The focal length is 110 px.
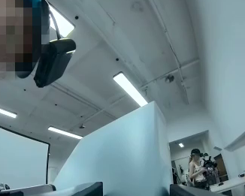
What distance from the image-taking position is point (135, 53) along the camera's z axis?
2237 mm

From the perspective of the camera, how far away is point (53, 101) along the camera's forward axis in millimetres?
3335

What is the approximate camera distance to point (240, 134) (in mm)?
1088

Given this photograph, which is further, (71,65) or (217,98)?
(71,65)

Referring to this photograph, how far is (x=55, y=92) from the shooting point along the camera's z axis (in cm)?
309.5

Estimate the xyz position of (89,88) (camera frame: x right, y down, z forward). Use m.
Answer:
(-0.837, -0.266, 2.986)

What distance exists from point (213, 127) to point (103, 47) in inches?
128.80

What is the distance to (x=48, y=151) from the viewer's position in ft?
3.59

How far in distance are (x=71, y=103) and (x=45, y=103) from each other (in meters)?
0.86

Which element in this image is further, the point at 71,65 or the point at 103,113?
the point at 103,113

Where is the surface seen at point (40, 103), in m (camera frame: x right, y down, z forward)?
(-2.614, 0.036, 3.320)

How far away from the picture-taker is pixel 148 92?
112.82 inches

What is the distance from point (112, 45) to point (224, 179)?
15.132 feet

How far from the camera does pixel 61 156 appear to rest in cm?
591.2

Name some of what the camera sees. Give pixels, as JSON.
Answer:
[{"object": "folder", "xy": [124, 160]}]

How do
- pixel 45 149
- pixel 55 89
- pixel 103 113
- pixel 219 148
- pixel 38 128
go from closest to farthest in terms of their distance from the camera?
pixel 45 149 → pixel 219 148 → pixel 55 89 → pixel 103 113 → pixel 38 128

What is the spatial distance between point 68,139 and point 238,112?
677.2 centimetres

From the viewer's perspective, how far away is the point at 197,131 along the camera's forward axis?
104.91 inches
